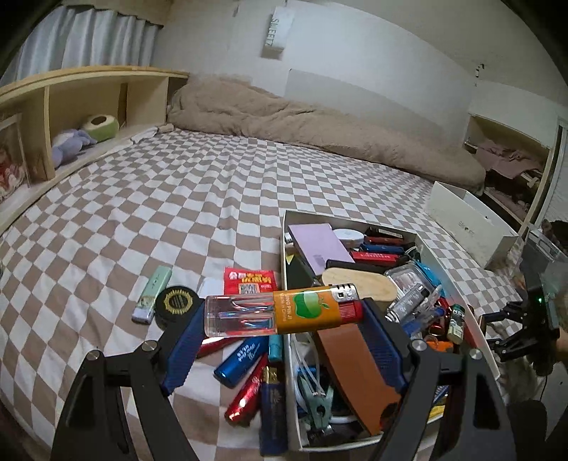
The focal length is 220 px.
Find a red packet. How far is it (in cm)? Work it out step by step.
Pixel: (250, 280)
Opposite edges: (223, 281), (276, 281)
Span in pixels = 276 - 223 = 53 px
Real span ≈ 6.6 cm
Depth = focal length × real span / span in pixels = 220 × 6.6 / 53 = 27.4 cm
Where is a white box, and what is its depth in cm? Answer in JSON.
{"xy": [469, 220], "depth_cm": 45.5}
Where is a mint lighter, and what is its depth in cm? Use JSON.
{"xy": [153, 294], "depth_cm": 20.4}
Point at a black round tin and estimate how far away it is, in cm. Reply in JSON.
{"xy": [178, 303], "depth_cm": 19.9}
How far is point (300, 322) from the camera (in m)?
0.096
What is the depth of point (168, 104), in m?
0.816
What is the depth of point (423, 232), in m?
0.496
